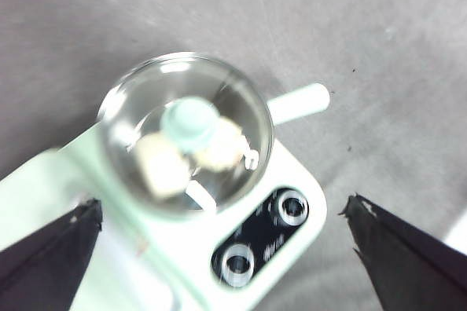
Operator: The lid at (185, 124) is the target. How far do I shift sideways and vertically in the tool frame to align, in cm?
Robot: left by 3.3 cm, down by 3.0 cm
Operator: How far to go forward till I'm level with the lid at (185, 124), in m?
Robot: ~0.162 m
